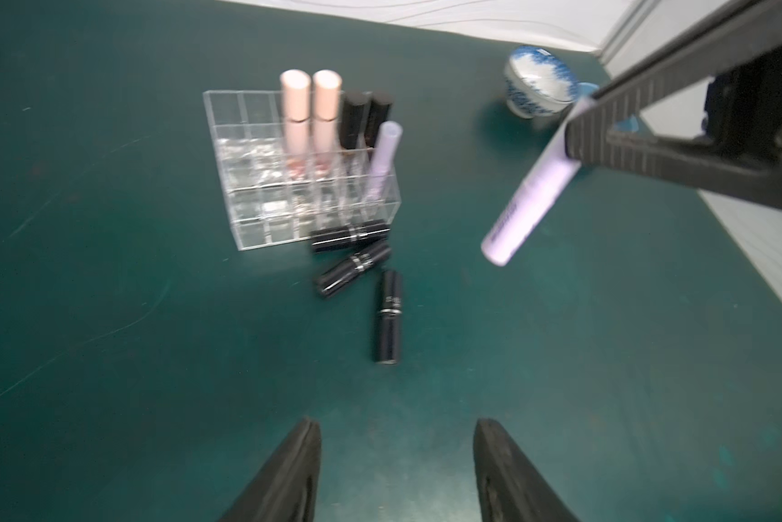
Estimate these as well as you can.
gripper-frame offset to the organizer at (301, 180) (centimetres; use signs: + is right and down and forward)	-9.0, -2.5, +22.4
